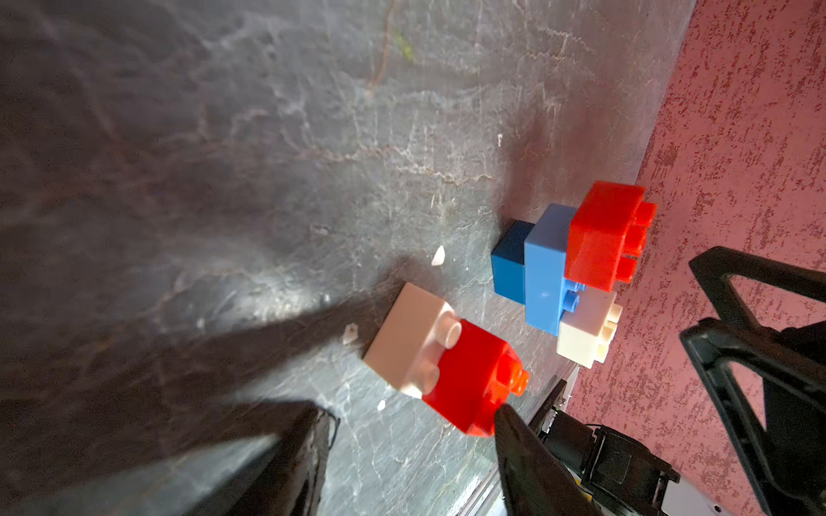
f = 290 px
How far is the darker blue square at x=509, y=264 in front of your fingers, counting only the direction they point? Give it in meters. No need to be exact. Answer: 0.08 meters
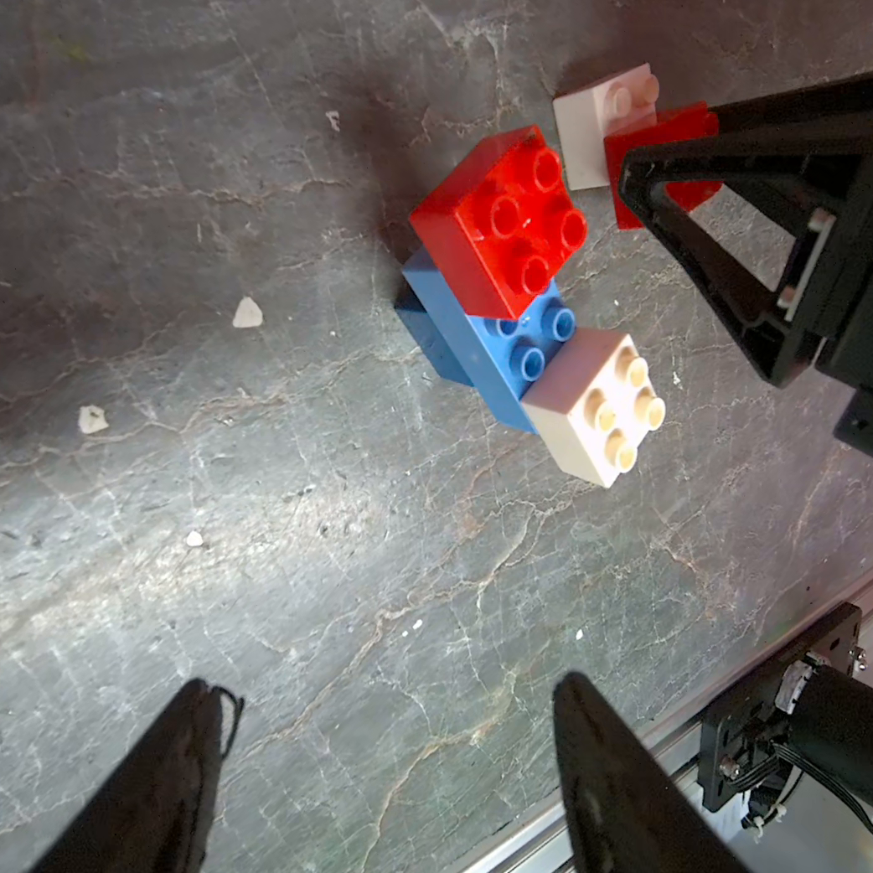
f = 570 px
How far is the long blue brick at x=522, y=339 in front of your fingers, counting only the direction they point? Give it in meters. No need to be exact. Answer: 0.09 meters
